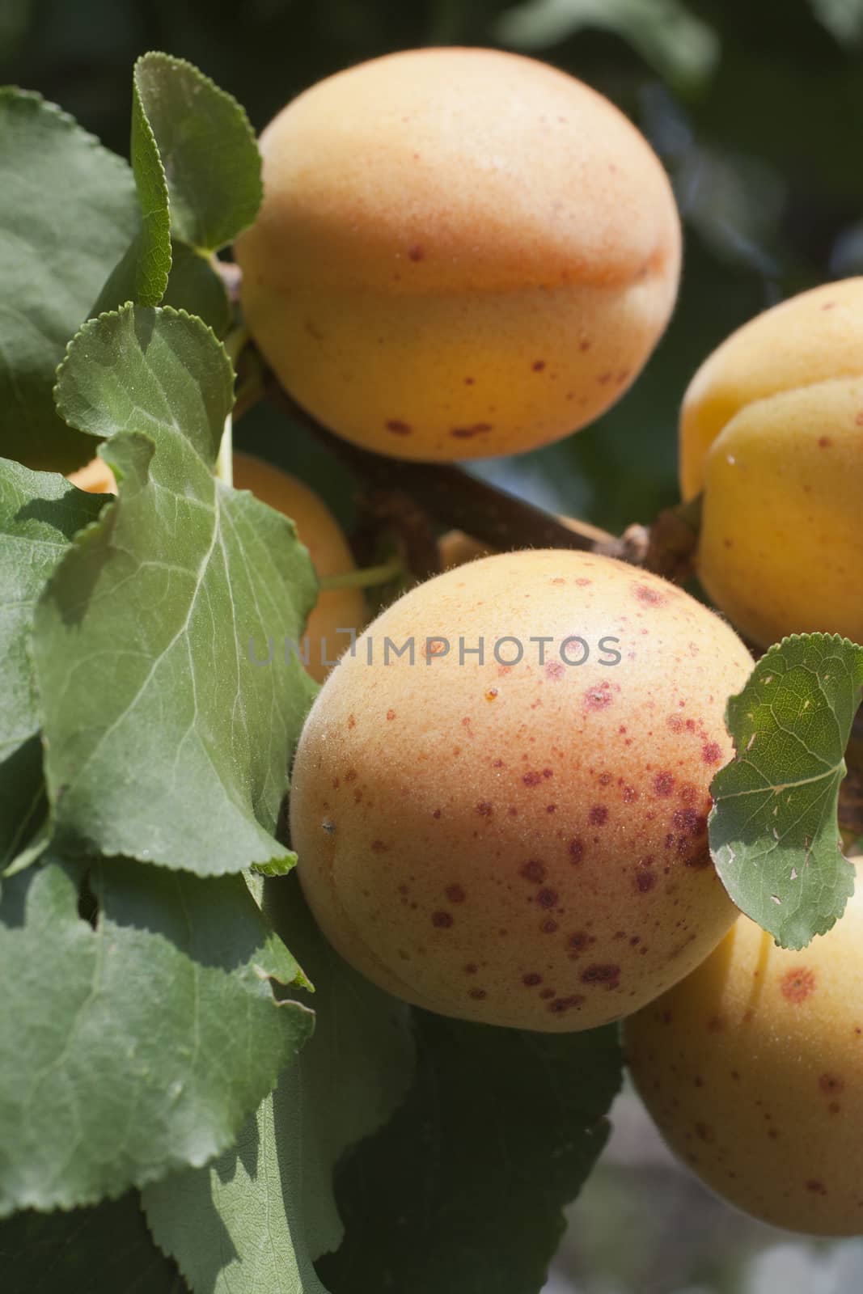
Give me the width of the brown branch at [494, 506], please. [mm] 6
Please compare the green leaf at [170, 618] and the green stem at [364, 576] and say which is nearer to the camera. green leaf
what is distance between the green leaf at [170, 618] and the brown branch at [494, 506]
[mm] 76
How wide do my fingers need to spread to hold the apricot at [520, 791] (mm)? 43
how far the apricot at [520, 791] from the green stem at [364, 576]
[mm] 70
